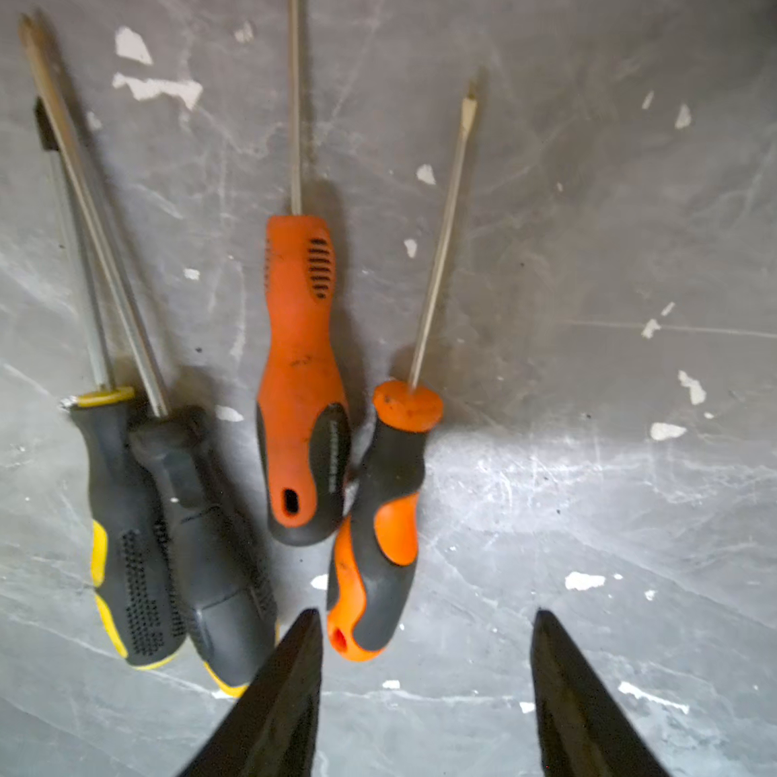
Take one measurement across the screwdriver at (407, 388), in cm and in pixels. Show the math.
Actual span ≈ 15.9 cm
Opposite edges: (353, 660), (467, 90)
Apparent span = √((467 - 353)² + (660 - 90)²) = 581 px
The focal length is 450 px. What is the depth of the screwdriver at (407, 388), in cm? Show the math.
Distance = focal length · actual span / apparent span = 450 · 15.9 / 581 = 12.3 cm
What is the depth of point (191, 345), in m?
0.14
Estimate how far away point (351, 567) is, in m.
0.14
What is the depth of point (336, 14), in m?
0.12
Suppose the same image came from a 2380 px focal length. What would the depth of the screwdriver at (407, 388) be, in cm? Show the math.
Distance = focal length · actual span / apparent span = 2380 · 15.9 / 581 = 65.1 cm
